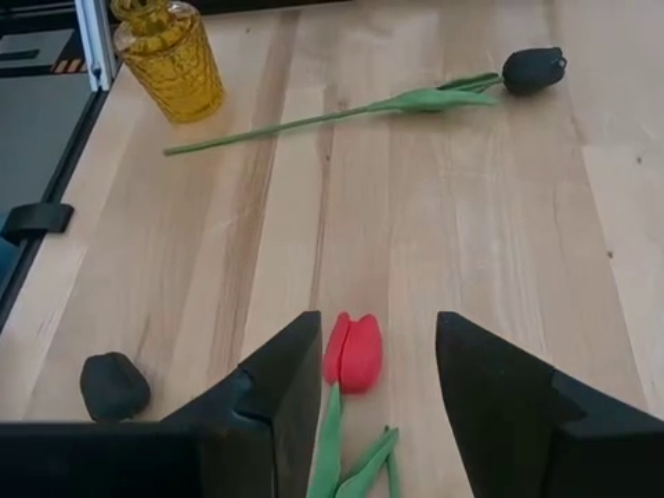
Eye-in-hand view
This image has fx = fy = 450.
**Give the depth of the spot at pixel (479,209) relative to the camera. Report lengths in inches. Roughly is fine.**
About 12 inches.

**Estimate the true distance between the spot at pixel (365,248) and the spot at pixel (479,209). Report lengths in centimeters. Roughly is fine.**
The distance is about 9 centimeters.

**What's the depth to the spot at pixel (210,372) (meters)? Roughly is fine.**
About 0.29 meters.

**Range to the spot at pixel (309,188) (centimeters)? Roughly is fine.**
Roughly 35 centimeters from the viewpoint.

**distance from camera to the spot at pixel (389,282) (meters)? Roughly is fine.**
That's 0.30 meters.

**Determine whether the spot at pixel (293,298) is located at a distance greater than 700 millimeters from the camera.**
nope

